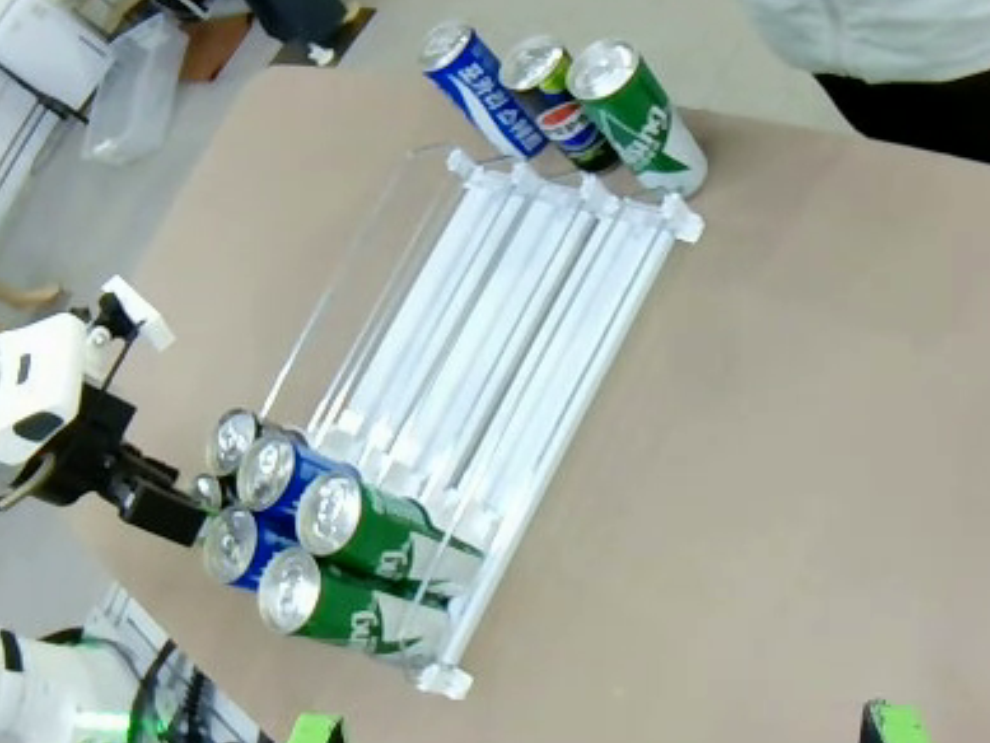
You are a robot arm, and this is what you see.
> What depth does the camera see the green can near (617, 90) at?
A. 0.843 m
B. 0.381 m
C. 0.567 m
C
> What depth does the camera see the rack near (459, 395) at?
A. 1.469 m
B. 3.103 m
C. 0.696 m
C
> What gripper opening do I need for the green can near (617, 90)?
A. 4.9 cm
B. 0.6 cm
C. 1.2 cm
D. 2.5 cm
A
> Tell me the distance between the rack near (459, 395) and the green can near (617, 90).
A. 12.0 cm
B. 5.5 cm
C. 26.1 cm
C
